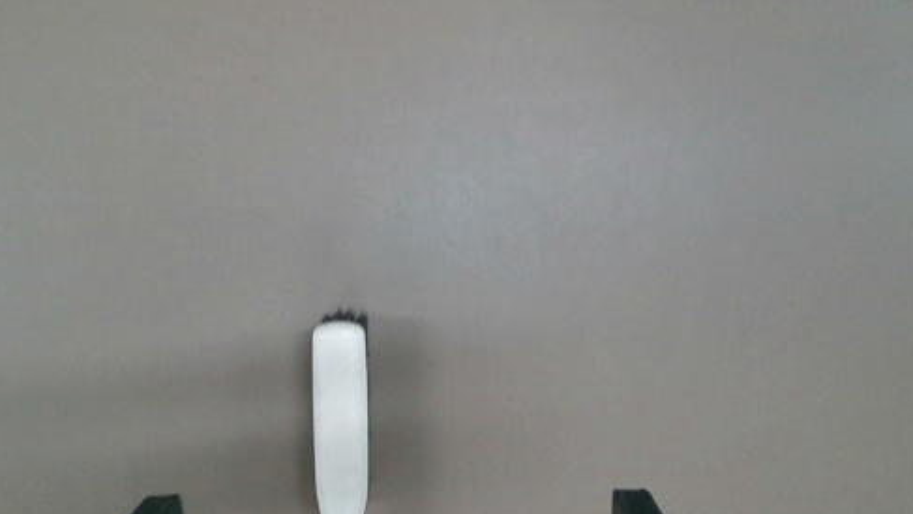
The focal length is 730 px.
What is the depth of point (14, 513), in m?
0.550
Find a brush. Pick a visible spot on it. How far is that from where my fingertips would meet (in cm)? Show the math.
Where the fingertips would meet: at (399, 503), depth ~ 16.4 cm
Brush: at (340, 338), depth ~ 51.3 cm
Ahead = object depth - fingertip depth = 51.3 - 16.4 = 34.9 cm
Right of the fingertips ~ -6.5 cm
Down from the fingertips ~ 1.0 cm
Straight-line distance = sqrt(ahead**2 + right**2 + down**2) = sqrt(34.9**2 + (-6.5)**2 + 1.0**2) = 35.5 cm
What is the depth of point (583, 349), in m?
0.572
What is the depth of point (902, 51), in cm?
58.8
